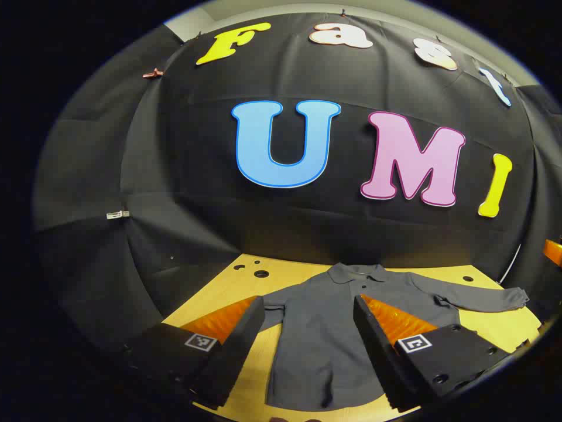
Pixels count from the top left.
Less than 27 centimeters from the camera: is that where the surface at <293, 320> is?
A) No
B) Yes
A) No
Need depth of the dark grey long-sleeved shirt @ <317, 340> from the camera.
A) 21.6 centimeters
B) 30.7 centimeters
B) 30.7 centimeters
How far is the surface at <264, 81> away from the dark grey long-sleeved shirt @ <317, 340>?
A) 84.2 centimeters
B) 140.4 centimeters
A) 84.2 centimeters
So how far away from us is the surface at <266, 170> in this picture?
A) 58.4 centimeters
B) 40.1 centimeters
A) 58.4 centimeters
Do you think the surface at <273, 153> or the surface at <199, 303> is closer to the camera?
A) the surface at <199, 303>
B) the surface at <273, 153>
A) the surface at <199, 303>
